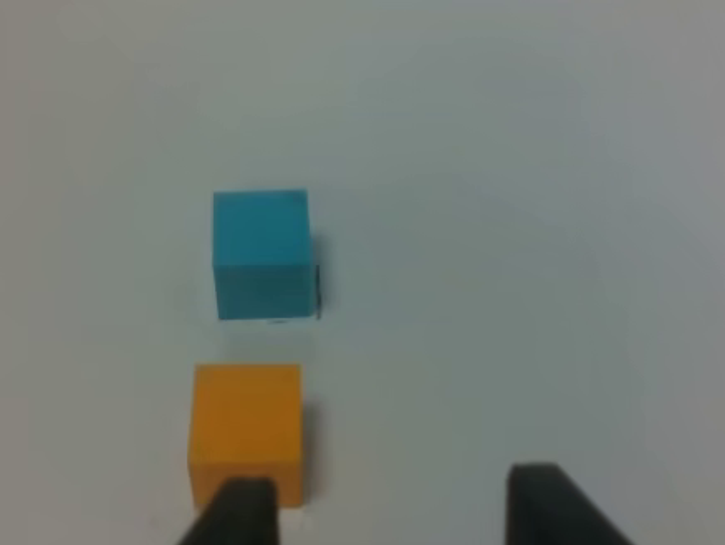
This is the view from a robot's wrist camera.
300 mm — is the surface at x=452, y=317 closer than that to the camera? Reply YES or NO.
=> NO
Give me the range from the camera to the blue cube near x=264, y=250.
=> about 15.8 in
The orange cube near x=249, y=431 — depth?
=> about 13.9 in
